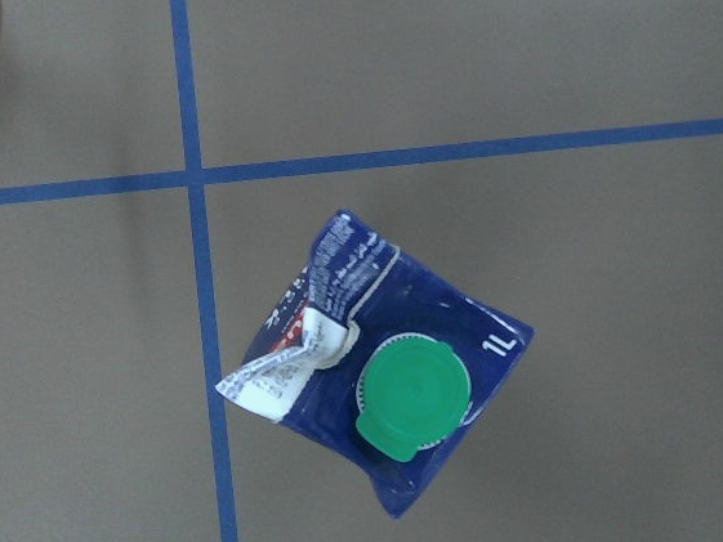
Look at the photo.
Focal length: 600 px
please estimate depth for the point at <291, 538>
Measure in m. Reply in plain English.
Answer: Along the camera's viewing axis, the point at <291, 538> is 0.361 m out.
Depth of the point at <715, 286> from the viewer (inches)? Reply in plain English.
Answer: The point at <715, 286> is at a depth of 14.9 in.
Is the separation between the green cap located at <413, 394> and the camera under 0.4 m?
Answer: Yes
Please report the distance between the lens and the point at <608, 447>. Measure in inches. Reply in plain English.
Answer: From where the picture was taken, the point at <608, 447> is about 14.6 in away.
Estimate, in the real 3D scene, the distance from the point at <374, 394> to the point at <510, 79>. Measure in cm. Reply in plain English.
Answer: The point at <374, 394> and the point at <510, 79> are 27.6 cm apart.
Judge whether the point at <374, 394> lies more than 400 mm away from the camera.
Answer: No
